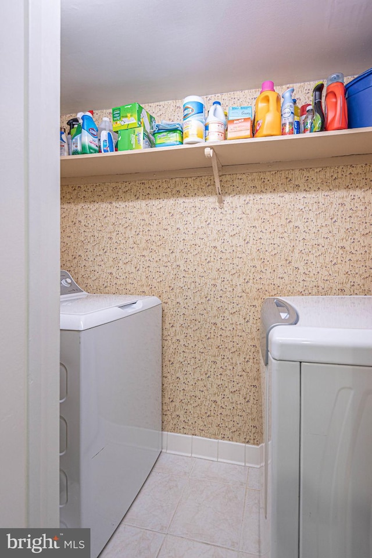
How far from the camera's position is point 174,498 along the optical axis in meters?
1.58

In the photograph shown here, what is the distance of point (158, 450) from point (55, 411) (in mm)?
1457

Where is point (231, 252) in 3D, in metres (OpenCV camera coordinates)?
(0.27, -0.15, 1.86)

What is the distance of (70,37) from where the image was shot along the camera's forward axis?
143 centimetres

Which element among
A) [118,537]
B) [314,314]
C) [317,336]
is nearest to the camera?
[317,336]

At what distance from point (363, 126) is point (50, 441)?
1.68m

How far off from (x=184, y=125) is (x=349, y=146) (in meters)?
0.82

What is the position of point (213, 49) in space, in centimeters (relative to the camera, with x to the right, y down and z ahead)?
(13, -108, 149)

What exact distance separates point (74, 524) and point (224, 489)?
827 mm

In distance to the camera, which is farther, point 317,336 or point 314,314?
point 314,314

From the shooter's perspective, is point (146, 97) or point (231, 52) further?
point (146, 97)

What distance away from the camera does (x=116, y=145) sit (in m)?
1.84

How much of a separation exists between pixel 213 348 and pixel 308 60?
1595mm

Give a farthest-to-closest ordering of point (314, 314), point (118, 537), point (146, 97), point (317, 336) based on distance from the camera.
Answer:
point (146, 97) → point (118, 537) → point (314, 314) → point (317, 336)

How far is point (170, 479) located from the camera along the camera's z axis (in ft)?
5.64

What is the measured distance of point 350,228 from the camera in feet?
5.60

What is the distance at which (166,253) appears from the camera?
1.96m

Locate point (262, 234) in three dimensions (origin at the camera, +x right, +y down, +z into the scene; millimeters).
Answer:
(437, -256, 1813)

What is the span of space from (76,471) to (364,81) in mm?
1981

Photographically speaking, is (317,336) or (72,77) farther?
(72,77)

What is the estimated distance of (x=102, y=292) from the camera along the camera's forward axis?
6.84 ft

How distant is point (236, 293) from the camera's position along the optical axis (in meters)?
1.86

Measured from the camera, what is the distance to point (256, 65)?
160 centimetres
